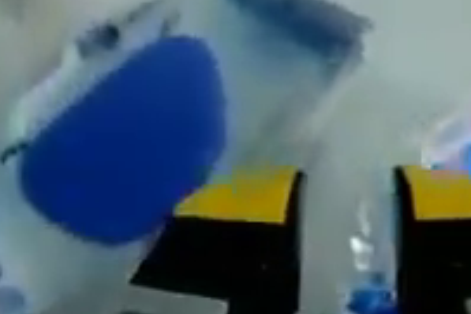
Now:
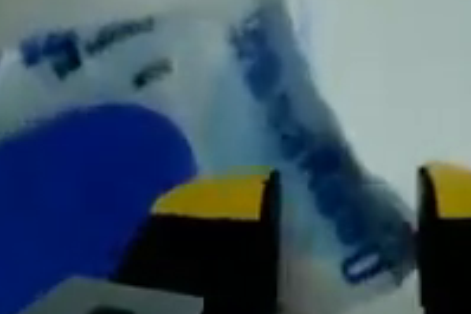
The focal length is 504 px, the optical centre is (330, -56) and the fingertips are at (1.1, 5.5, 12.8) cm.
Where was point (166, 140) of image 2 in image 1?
[200, 59]
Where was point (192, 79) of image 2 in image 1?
[201, 12]
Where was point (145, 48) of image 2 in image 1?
[163, 10]
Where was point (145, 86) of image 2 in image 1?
[169, 30]
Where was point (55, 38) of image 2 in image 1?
[98, 30]
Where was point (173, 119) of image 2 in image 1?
[200, 37]
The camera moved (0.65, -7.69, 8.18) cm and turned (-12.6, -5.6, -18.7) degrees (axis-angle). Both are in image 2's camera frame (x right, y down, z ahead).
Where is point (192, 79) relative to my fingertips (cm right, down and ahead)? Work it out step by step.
Match in image 1: (201, 12)
Lens distortion: large, but it mostly cancels out here
Corrected for the turn = (201, 12) rotated by (12.6, 5.6, 18.7) degrees = (255, -134)
Disparity in y = -134 - 79 = -213 px
Pixels from centre = -134 - (-56) = -78 px
Depth = (focal length * move down - pixels from centre * move ahead) / disparity = (504 * (-7.69) - (-78) * 8.18) / (-213) = (-3875.76 - (-638.04)) / (-213) = -3237.72 / (-213) = 15.2 cm
Right of the camera ≈ -4.4 cm
Down from the camera ≈ 4.3 cm
From the fingertips = (right, down, depth) - fingertips = (-4.4, 4.3, 15.2) - (1.1, 5.5, 12.8) = (-5.5, -1.2, 2.4) cm
Between the fingers? no
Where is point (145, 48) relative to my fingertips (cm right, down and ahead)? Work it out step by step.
Match in image 1: (163, 10)
Lens distortion: large, but it mostly cancels out here
Corrected for the turn = (163, 10) rotated by (12.6, 5.6, 18.7) degrees = (220, -148)
Disparity in y = -148 - 48 = -196 px
Pixels from centre = -148 - (-56) = -92 px
Depth = (focal length * move down - pixels from centre * move ahead) / disparity = (504 * (-7.69) - (-92) * 8.18) / (-196) = (-3875.76 - (-752.56)) / (-196) = -3123.2 / (-196) = 15.9 cm
Right of the camera ≈ -6.3 cm
Down from the camera ≈ 3.5 cm
From the fingertips = (right, down, depth) - fingertips = (-6.3, 3.5, 15.9) - (1.1, 5.5, 12.8) = (-7.4, -2.0, 3.1) cm
Between the fingers? no
